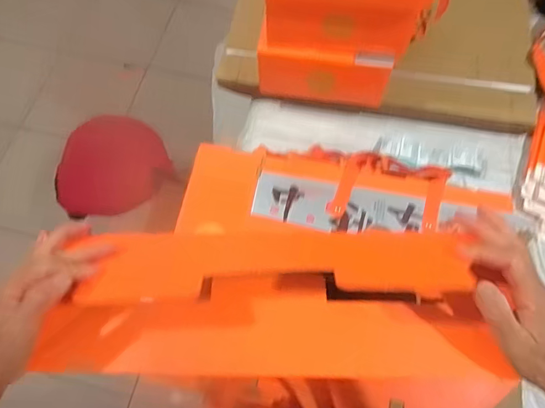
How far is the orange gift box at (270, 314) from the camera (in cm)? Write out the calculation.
Edge pixels: (29, 355), (507, 361)
True span: about 40.8 cm
Apparent span = sqrt((507 - 29)^2 + (361 - 355)^2) = 478 px
Focal length: about 420 px
Depth = focal length * true span / apparent span = 420 * 40.8 / 478 = 35.8 cm
